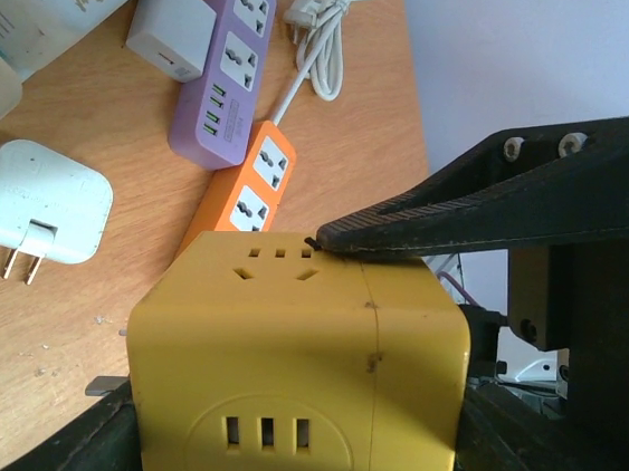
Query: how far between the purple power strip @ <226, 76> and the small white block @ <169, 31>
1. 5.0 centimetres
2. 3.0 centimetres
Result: 1
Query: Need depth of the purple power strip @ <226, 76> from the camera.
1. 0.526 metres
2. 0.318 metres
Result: 2
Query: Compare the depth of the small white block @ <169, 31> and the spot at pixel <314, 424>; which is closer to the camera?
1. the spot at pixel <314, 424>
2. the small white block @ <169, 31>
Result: 1
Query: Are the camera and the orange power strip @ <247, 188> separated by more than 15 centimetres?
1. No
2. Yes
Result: 2
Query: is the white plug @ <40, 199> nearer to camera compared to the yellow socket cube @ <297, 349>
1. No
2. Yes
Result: 1
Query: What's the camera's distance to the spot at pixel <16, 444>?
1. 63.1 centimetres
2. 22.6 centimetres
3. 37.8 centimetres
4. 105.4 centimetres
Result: 2
